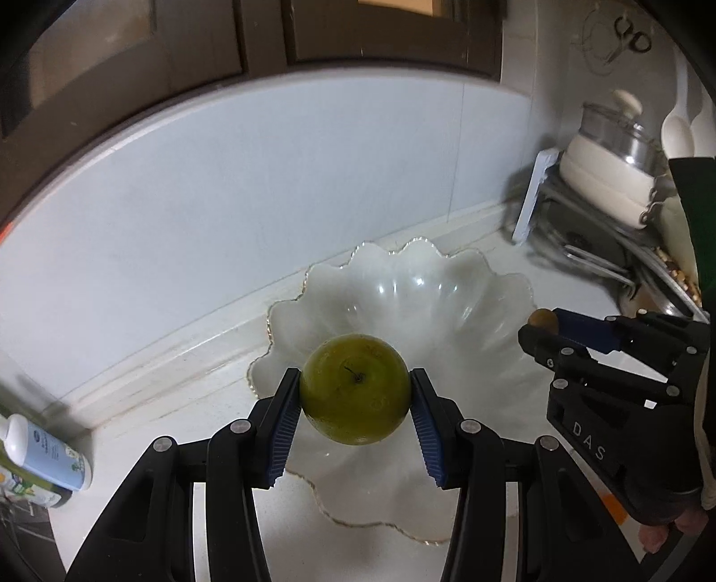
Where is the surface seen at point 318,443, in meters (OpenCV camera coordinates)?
(-0.030, 0.113, 0.202)

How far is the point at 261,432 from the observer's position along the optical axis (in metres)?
0.073

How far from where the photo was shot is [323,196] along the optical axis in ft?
0.796

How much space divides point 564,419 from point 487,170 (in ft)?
1.248

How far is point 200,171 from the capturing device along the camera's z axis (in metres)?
0.165

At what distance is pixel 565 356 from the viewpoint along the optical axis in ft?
0.325

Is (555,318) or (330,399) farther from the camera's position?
(555,318)

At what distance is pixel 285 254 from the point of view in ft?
0.859

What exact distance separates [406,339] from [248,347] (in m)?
0.175

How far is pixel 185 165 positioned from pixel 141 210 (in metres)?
0.049

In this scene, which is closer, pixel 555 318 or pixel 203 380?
pixel 555 318

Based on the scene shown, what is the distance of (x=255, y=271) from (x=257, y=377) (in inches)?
4.21

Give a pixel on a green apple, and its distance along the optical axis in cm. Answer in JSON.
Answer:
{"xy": [355, 394], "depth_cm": 9.4}

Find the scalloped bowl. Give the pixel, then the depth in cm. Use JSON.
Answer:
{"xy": [448, 287], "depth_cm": 29.6}

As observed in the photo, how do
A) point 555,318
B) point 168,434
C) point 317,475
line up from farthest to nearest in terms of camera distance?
1. point 168,434
2. point 317,475
3. point 555,318

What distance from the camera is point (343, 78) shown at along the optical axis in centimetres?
17.0

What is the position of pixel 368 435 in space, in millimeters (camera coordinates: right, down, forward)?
(5, 48, 93)

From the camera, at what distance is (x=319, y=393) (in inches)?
3.80

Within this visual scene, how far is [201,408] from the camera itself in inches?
9.77
